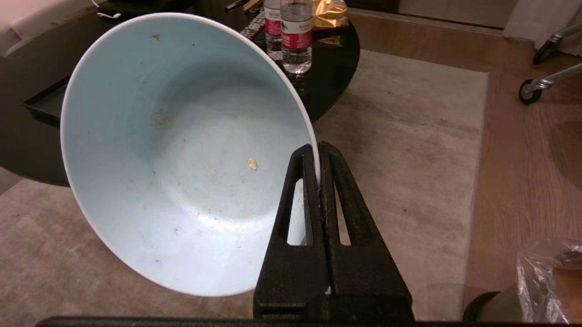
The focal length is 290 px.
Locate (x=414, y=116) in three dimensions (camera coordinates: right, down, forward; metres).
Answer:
(0.507, -0.202, 1.216)

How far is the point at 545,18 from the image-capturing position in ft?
4.831

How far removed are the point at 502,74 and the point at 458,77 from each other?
0.712 ft

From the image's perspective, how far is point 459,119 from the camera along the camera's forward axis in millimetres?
1192

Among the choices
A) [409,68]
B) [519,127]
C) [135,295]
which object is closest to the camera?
[135,295]

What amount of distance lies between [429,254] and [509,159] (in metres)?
0.525

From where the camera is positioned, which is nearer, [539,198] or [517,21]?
[539,198]

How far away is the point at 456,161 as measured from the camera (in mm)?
1058

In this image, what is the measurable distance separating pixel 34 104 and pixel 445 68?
157.1cm

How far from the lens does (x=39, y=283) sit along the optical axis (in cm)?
82.5

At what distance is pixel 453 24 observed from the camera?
172.6 centimetres

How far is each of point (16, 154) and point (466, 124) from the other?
4.495ft

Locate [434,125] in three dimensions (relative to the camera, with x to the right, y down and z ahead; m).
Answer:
(0.573, -0.163, 1.178)

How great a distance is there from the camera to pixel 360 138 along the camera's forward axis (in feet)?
3.775

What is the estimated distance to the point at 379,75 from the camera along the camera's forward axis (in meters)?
1.417

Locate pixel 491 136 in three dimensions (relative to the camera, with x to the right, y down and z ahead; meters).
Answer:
(0.772, -0.111, 1.130)

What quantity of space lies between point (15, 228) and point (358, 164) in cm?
115.9

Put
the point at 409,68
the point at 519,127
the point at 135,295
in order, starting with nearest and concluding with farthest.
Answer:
the point at 135,295
the point at 519,127
the point at 409,68

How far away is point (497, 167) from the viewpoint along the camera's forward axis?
103.5 centimetres

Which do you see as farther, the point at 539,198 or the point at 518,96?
the point at 518,96

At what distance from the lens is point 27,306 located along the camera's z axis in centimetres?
78.7

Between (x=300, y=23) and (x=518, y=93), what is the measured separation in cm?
120.5
